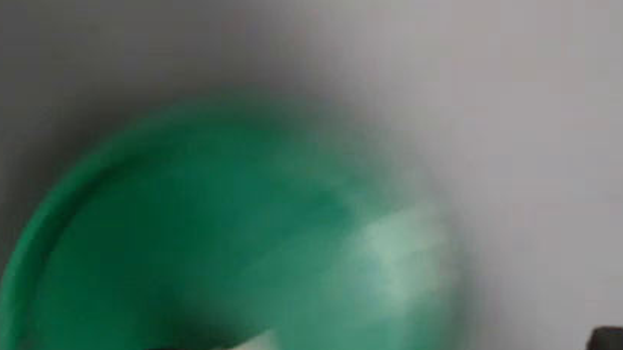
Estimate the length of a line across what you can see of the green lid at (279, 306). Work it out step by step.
Actual span ≈ 8.7 cm
Opposite edges: (15, 249), (455, 345)
Span in pixels = √((455 - 15)² + (345 - 249)²) = 450 px
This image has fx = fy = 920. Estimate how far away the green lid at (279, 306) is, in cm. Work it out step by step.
Distance = focal length × actual span / span in pixels = 920 × 8.7 / 450 = 17.8 cm
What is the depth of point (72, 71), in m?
0.162
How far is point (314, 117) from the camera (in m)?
0.168
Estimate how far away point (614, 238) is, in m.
0.183
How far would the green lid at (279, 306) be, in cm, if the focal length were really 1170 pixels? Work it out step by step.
Distance = focal length × actual span / span in pixels = 1170 × 8.7 / 450 = 22.6 cm
